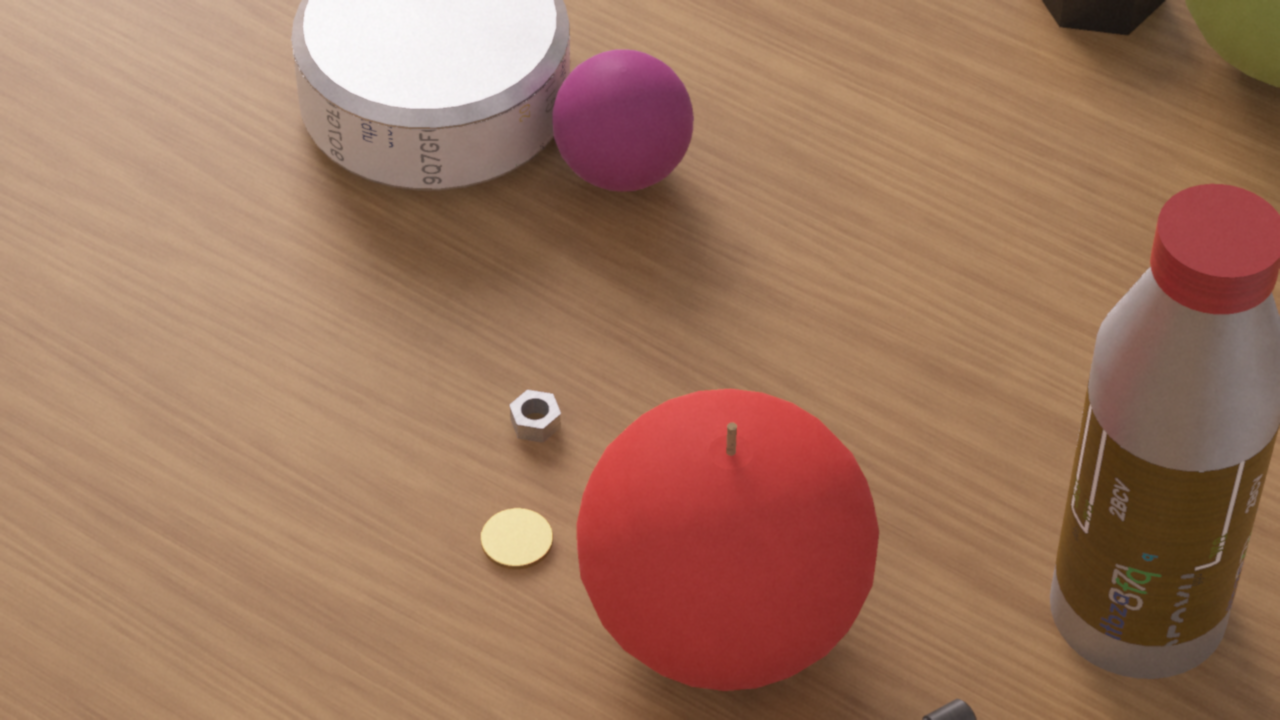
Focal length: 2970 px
How far does the camera sit from the coin at column 516, row 538? No need to be exact.
Answer: 82 cm.
what depth is the ball at column 623, row 120 at
No need to be exact.
Answer: 88 cm.
How far back from the lens is the can at column 430, row 85? No need to be exact.
Answer: 89 cm.
How far is it from the spot at pixel column 745, row 685 over to the coin at column 516, row 538? No need to be exact.
Answer: 9 cm.
The bottle at column 1174, row 441 and the spot at pixel column 685, row 81: how much farther off is the second one? No need to be exact.
Answer: 22 cm.
does the camera sit more than 200 cm from the spot at pixel column 1155, row 643
Answer: No.
